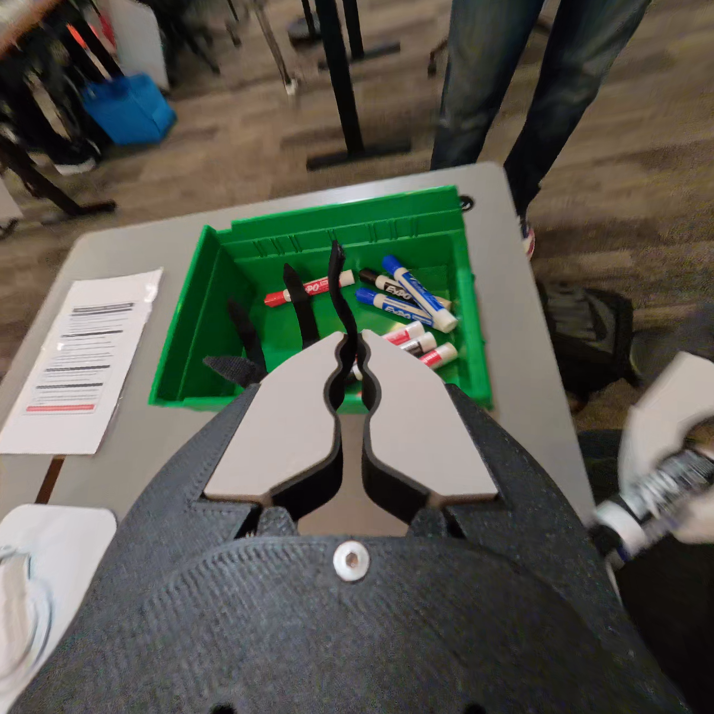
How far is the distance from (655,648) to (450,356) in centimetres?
31.6

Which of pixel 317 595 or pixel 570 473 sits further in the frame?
pixel 570 473

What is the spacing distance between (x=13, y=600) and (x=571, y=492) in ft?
1.824

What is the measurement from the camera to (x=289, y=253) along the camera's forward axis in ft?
1.215

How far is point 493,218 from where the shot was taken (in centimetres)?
39.3

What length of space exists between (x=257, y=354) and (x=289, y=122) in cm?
213.4

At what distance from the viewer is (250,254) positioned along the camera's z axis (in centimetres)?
37.6

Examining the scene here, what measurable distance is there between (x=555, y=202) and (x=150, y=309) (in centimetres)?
149.7

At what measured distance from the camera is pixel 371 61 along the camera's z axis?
1.997 m

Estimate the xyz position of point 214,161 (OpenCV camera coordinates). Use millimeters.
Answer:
(-898, -1224, 1880)

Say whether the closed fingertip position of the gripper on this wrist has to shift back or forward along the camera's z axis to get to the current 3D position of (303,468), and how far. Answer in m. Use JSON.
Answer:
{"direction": "back", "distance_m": 0.075}

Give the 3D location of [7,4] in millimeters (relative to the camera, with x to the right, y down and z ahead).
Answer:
(-1737, -1756, 1491)

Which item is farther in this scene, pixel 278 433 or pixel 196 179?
pixel 196 179

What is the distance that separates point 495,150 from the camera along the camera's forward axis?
56.37 inches

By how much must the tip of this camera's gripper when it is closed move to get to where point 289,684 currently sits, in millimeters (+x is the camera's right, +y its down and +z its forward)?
(-7, 51, -106)

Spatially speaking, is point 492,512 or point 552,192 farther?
point 552,192

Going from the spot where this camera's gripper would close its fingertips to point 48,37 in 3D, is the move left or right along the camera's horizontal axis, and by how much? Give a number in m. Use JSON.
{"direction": "left", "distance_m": 1.614}

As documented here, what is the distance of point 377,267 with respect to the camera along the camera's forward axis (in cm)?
38.4

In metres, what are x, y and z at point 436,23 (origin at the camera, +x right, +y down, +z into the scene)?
(0.535, -2.243, 2.018)

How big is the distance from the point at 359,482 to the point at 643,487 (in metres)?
0.210

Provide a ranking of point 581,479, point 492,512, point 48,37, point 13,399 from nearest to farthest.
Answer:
point 492,512
point 581,479
point 13,399
point 48,37

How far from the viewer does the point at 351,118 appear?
1.436m

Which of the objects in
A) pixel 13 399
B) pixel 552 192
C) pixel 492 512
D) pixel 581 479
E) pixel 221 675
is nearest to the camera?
pixel 221 675

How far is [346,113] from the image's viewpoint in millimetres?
1410

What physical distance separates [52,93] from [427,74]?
2415mm

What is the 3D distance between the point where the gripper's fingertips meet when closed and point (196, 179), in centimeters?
224.8

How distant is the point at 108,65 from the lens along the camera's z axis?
7.175 ft
